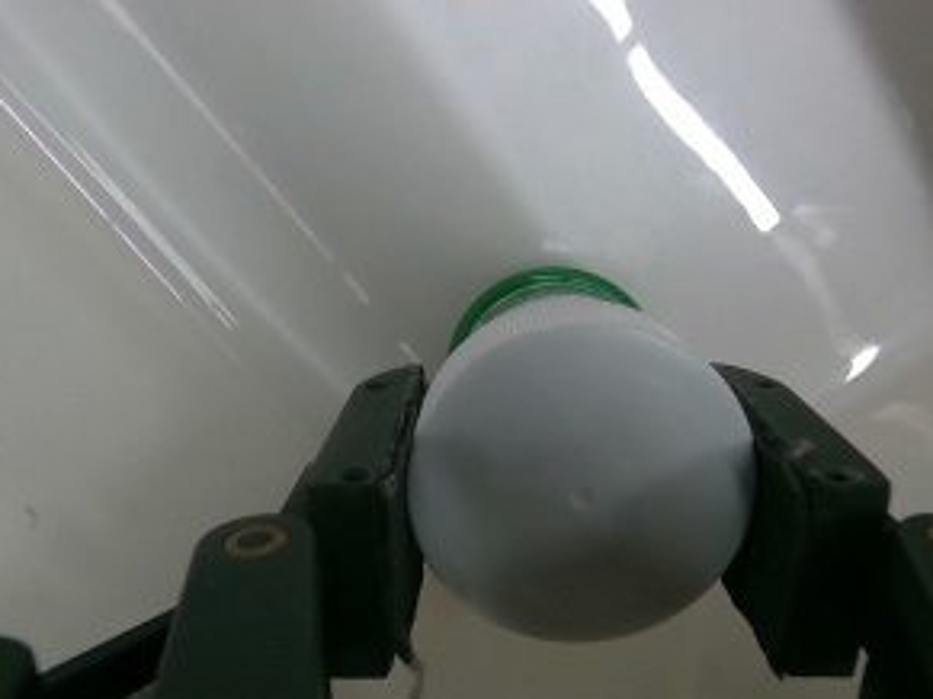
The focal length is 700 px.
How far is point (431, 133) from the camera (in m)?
0.125
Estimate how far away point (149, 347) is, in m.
0.134
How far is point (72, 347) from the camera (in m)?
0.133
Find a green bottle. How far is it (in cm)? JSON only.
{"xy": [575, 479], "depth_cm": 8.1}
